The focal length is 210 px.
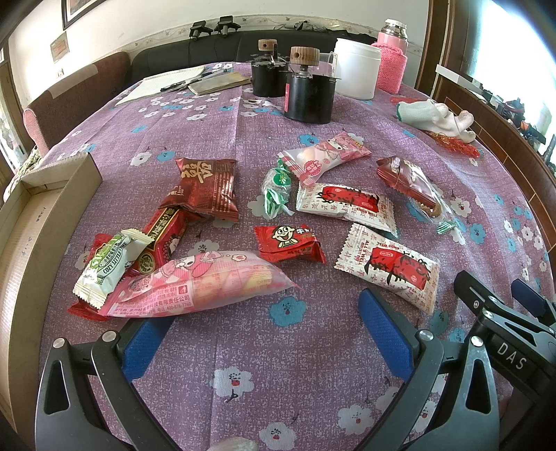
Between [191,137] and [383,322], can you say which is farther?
[191,137]

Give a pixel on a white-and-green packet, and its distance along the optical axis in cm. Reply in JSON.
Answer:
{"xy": [108, 264], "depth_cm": 8.7}

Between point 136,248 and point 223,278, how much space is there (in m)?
0.056

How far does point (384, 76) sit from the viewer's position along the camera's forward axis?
30.6cm

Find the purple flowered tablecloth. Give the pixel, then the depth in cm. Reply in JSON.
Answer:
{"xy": [313, 375], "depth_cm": 8.6}

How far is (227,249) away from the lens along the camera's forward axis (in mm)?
130

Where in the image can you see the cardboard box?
(38, 222)

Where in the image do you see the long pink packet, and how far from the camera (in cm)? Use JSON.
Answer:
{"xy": [198, 284], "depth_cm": 8.4}

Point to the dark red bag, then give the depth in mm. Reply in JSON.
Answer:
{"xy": [207, 187], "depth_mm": 136}

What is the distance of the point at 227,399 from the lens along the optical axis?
0.078 metres

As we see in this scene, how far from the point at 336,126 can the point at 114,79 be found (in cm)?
145.0

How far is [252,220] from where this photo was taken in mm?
143

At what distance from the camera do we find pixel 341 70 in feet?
0.875

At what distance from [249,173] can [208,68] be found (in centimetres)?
45.1

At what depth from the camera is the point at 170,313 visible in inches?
3.18

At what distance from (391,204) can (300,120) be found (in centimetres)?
13.6

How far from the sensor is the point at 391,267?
0.109 m

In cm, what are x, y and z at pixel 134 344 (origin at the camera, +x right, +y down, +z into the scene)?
(-5.3, 4.6, 6.3)

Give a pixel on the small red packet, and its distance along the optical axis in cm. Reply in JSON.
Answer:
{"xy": [288, 243], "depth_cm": 11.9}

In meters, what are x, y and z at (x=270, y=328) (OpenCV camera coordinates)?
(0.001, 0.051, 0.102)

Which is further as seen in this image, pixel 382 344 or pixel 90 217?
pixel 90 217

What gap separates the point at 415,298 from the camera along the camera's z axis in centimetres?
9.8
